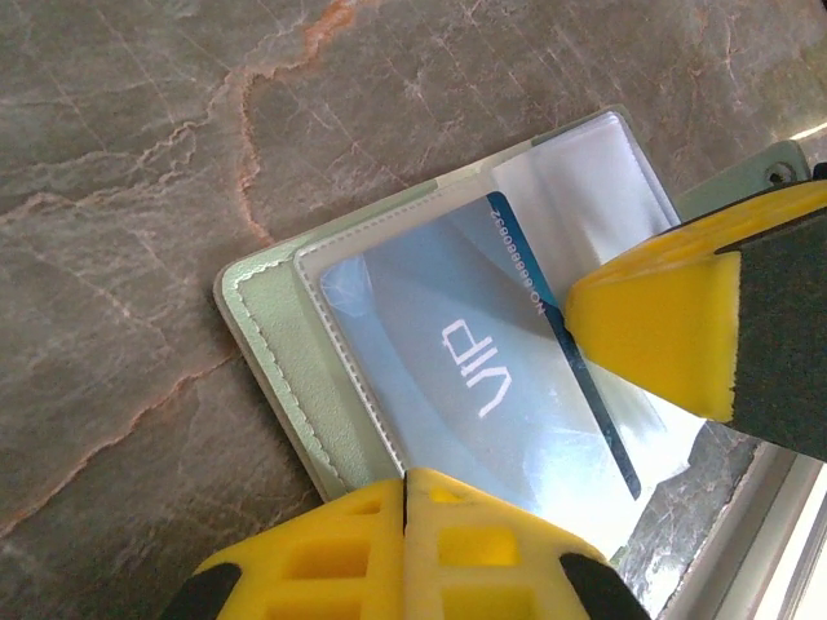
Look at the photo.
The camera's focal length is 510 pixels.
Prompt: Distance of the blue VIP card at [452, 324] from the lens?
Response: Roughly 0.110m.

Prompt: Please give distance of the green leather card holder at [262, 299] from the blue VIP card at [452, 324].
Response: Roughly 0.041m.

